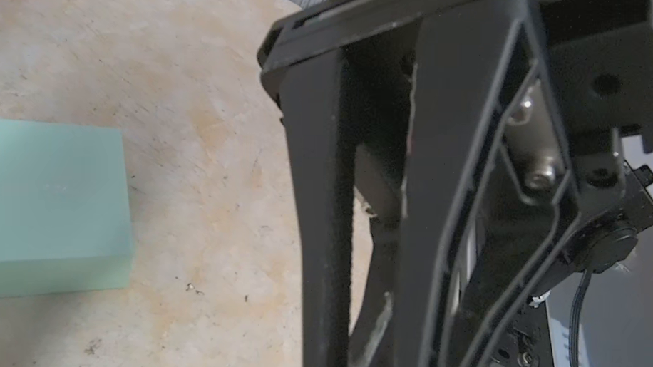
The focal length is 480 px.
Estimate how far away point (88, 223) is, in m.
0.264
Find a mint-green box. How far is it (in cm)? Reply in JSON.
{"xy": [27, 199], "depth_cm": 25.5}
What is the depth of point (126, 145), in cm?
35.1
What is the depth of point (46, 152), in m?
0.277
